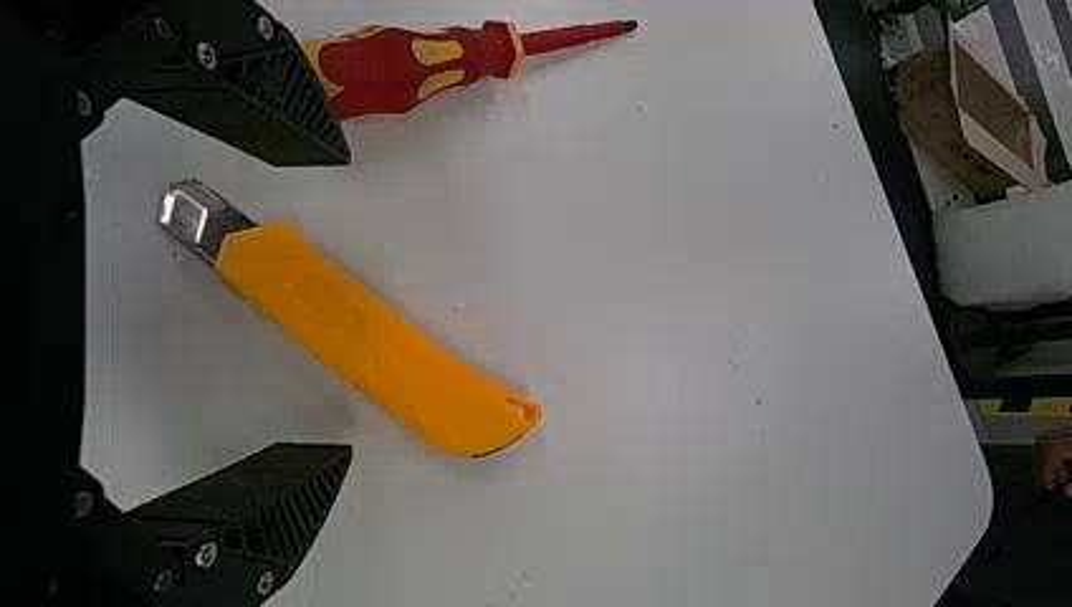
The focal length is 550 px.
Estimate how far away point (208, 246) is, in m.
0.18
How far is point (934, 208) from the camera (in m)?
2.09
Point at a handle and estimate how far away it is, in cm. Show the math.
Pixel: (443, 398)
Edges: (228, 236), (509, 443)
Apparent span = sqrt((509 - 228)^2 + (443 - 236)^2) = 349 px
Actual span ≈ 12.1 cm
Distance from the camera = focal length * actual span / apparent span = 550 * 12.1 / 349 = 19.1 cm
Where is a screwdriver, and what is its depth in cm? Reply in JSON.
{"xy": [385, 69], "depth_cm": 19.8}
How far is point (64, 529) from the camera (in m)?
0.10
